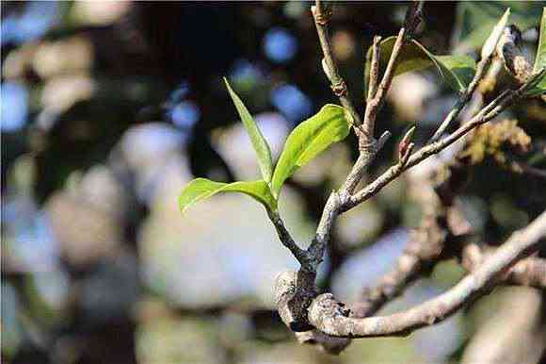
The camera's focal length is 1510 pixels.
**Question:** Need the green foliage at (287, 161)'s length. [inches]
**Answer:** 2.0 in.

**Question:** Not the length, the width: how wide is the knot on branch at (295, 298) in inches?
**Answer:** 0.4 in.

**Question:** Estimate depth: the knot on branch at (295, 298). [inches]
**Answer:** 15.4 in.

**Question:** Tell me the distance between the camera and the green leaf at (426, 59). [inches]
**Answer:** 17.9 in.

